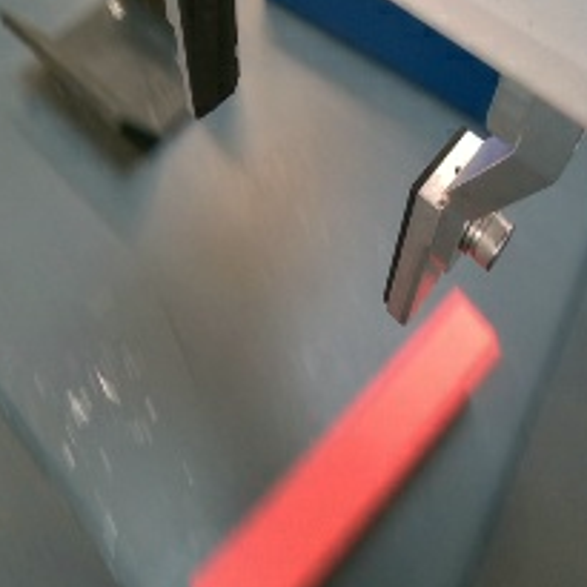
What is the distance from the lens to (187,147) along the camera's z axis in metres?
0.29

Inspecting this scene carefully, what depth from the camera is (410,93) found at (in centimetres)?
32.8

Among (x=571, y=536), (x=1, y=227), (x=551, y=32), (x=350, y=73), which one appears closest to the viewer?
(x=551, y=32)

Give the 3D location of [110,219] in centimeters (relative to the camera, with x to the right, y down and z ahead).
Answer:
(-11.2, -3.4, 26.8)

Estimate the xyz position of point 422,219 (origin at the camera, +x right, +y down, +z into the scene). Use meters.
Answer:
(0.032, -0.014, 0.112)

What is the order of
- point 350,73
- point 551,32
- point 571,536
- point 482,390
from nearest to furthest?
1. point 551,32
2. point 571,536
3. point 482,390
4. point 350,73

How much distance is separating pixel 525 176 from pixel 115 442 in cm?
19.7

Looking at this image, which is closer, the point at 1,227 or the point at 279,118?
the point at 1,227

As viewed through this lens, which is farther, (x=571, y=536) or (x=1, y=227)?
(x=1, y=227)

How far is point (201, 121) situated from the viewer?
0.30m

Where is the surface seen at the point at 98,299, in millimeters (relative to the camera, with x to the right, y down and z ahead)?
(-109, 2, 246)

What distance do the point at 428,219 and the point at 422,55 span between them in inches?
9.49

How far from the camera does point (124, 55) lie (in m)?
0.32

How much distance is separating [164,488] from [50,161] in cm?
18.1

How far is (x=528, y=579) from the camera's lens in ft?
0.60

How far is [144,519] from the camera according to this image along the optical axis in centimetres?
20.4

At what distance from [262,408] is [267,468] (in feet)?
0.07

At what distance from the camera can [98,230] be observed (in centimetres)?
26.4

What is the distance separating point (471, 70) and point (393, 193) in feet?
0.28

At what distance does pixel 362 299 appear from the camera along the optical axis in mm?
257

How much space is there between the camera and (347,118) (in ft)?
1.03

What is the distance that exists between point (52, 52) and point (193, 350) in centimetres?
17.2

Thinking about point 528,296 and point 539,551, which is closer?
point 539,551
